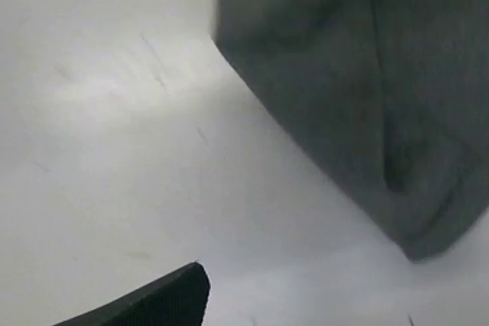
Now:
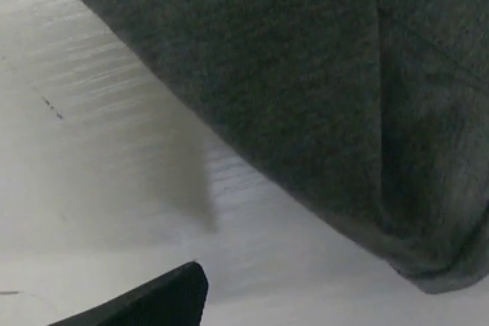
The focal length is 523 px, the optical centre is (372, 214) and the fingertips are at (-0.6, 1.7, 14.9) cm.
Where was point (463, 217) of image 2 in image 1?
[431, 203]
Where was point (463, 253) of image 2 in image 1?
[432, 225]
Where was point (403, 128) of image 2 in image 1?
[396, 147]
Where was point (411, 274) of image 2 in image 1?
[399, 238]
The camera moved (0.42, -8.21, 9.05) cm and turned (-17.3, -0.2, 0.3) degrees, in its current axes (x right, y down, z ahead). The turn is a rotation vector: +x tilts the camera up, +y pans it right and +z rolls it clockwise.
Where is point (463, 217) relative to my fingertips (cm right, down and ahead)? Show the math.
Match in image 1: (431, 203)
Lens distortion: small
With the camera's turn undone = (431, 203) rotated by (17.3, 0.2, -0.3) degrees = (436, 39)
Parallax in y = 39 − 217 = -178 px
Pixels from centre = 39 − 214 = -175 px
Depth = (focal length × move down − pixels from centre × move ahead) / parallax = (523 × (-8.21) − (-175) × 9.05) / (-178) = (-4293.83 − (-1583.75)) / (-178) = -2710.08 / (-178) = 15.2 cm
Right of the camera = (x − centre x) × depth / focal length = (463 − 372) × 15.2 / 523 = 2.6 cm
Down from the camera = (y − centre y) × depth / focal length = (217 − 214) × 15.2 / 523 = 0.1 cm
From the fingertips = (right, down, depth) − fingertips = (2.6, 0.1, 15.2) − (-0.6, 1.7, 14.9) = (3.2, -1.6, 0.3) cm
If I closed now, would that point be between the fingertips? maybe
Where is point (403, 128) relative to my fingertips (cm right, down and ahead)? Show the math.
Match in image 1: (396, 147)
Lens distortion: small
With the camera's turn undone = (396, 147) rotated by (17.3, 0.2, -0.3) degrees = (399, -26)
Parallax in y = -26 − 128 = -154 px
Pixels from centre = -26 − 214 = -240 px
Depth = (focal length × move down − pixels from centre × move ahead) / parallax = (523 × (-8.21) − (-240) × 9.05) / (-154) = (-4293.83 − (-2172)) / (-154) = -2121.83 / (-154) = 13.8 cm
Right of the camera = (x − centre x) × depth / focal length = (403 − 372) × 13.8 / 523 = 0.8 cm
Down from the camera = (y − centre y) × depth / focal length = (128 − 214) × 13.8 / 523 = -2.3 cm
From the fingertips = (right, down, depth) − fingertips = (0.8, -2.3, 13.8) − (-0.6, 1.7, 14.9) = (1.4, -4.0, -1.1) cm
If I closed now, would that point be between the fingertips? no
